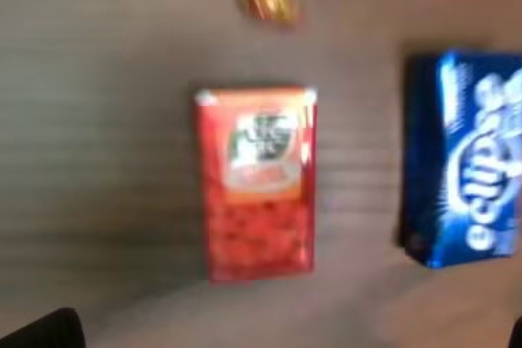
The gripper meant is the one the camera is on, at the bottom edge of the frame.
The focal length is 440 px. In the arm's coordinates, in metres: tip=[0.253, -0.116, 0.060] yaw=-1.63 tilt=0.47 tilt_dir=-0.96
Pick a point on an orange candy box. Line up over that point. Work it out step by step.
Orange candy box: pixel (257, 182)
Where the gripper would land: (232, 249)
Error right in the image ≈ 0.009 m
Error up in the image ≈ 0.024 m
Image right, in the arm's axes = (cos(yaw), sin(yaw)) = (cos(-1.63), sin(-1.63)) = (-0.059, -0.998)
Image up, in the arm's axes = (-sin(yaw), cos(yaw)) = (0.998, -0.059)
Move = error right × image right + error up × image up = 0.009 × (-0.059, -0.998) + 0.024 × (0.998, -0.059) = (0.023, -0.010) m
Target = tip + move = (0.253, -0.116) + (0.023, -0.010) = (0.276, -0.126) m
Distance to move = √(0.023² + (-0.010)²) = 0.025 m
Lined up already (within 0.02 m)? 0.025 ≥ 0.02, so no
